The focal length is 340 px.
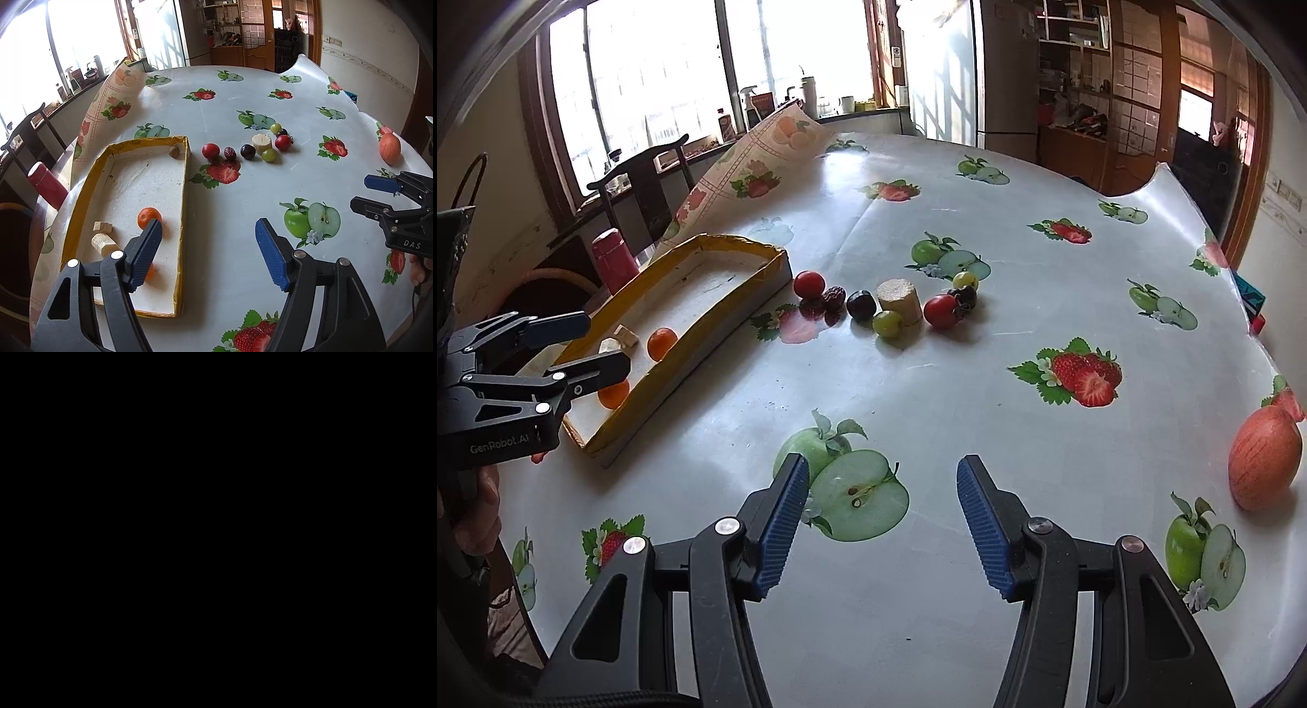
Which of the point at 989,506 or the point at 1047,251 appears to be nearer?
the point at 989,506

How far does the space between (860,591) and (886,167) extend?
56.9 cm

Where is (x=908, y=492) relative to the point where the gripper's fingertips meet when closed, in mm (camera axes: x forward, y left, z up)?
(54, -14, -31)

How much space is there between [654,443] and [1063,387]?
322 mm

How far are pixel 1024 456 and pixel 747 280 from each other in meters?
0.285

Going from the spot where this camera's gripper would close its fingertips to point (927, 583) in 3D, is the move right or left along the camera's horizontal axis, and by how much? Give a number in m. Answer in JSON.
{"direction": "right", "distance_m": 0.023}

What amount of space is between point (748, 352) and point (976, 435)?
21.2cm

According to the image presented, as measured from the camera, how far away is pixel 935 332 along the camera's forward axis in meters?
0.281

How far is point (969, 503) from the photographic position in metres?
0.099

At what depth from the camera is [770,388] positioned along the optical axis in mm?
256

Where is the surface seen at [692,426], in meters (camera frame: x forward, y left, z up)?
(0.235, 0.150, -0.042)

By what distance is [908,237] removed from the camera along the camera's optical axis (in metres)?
0.378

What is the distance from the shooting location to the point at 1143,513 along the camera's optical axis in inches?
5.67

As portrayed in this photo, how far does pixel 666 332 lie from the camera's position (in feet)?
0.914

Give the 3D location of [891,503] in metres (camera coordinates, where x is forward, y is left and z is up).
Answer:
(0.180, -0.006, -0.073)

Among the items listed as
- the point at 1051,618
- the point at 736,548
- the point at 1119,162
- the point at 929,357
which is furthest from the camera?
the point at 1119,162

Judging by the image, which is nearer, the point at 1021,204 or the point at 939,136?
the point at 1021,204

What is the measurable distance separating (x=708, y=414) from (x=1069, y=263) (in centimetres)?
40.0

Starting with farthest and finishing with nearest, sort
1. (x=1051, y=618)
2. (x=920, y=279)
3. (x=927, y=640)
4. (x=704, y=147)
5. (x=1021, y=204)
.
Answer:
(x=704, y=147), (x=1021, y=204), (x=920, y=279), (x=927, y=640), (x=1051, y=618)

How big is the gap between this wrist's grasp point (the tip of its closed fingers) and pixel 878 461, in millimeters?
73

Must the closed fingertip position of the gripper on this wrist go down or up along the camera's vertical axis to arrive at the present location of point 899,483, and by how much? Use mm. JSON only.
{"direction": "down", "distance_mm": 27}

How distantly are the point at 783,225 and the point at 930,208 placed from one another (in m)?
0.207

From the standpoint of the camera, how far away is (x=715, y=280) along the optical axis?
0.389 metres

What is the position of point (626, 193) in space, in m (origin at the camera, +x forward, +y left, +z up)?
(0.891, 1.011, 0.719)

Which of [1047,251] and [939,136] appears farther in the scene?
[939,136]

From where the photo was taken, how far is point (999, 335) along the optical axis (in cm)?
26.8

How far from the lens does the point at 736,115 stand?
106.3 cm
